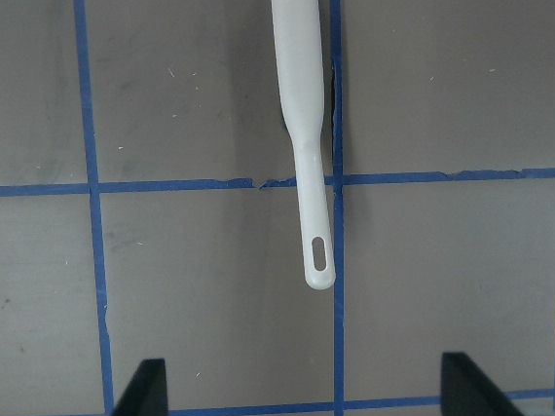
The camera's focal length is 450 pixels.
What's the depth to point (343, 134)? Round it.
44 cm
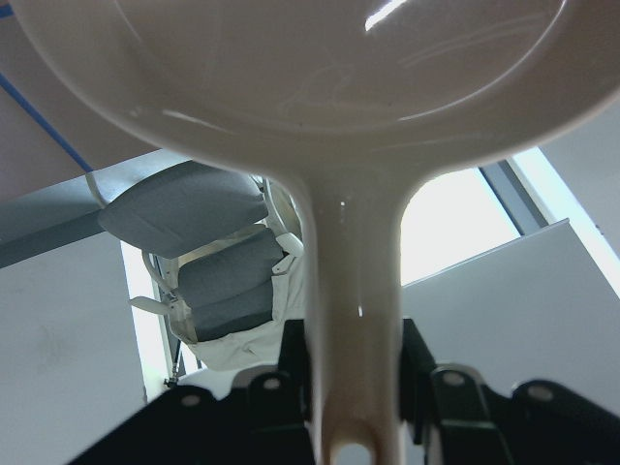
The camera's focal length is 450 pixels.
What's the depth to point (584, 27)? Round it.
17 cm
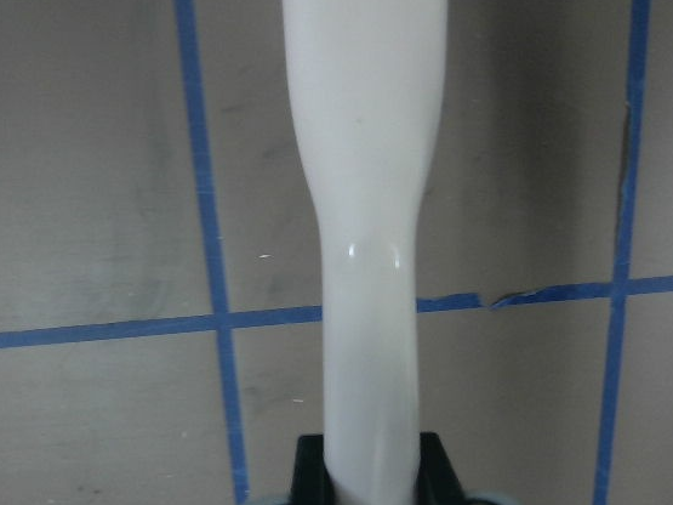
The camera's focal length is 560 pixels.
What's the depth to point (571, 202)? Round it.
32 cm
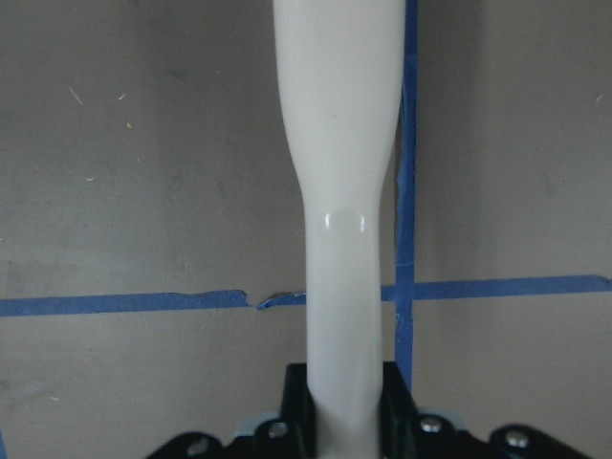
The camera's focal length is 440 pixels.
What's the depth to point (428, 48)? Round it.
20 cm
